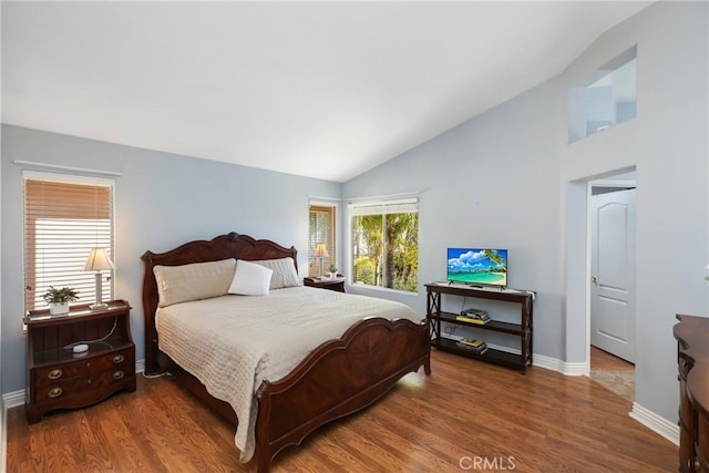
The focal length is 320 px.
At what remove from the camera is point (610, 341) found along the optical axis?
3750 millimetres

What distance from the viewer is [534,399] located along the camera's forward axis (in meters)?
2.74

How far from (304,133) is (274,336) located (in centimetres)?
235

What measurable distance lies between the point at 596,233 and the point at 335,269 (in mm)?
3464

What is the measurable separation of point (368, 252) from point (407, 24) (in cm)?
347

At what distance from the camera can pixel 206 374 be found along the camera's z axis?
224 centimetres

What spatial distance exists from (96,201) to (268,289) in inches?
72.5

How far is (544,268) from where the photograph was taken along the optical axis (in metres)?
3.44

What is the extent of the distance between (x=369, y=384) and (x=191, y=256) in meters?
2.37

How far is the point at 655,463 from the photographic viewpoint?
1.96 m

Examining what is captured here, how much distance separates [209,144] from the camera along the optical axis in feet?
11.4

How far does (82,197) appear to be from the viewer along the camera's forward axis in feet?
9.69

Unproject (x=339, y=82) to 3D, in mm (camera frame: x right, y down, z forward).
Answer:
(-129, -1331, 2789)

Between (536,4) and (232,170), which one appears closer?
(536,4)

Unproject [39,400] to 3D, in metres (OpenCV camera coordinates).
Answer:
(-2.32, 1.21, 2.37)

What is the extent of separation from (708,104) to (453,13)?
1.70 m

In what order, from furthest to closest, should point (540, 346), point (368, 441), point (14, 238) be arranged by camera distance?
1. point (540, 346)
2. point (14, 238)
3. point (368, 441)

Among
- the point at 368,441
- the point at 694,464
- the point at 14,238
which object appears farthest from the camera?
the point at 14,238

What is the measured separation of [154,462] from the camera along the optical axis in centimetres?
197

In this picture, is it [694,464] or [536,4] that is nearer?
[694,464]

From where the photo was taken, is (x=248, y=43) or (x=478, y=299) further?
(x=478, y=299)

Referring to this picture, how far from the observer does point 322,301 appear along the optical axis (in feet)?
10.6

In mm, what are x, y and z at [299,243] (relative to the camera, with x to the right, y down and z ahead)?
(-820, 99, 4824)
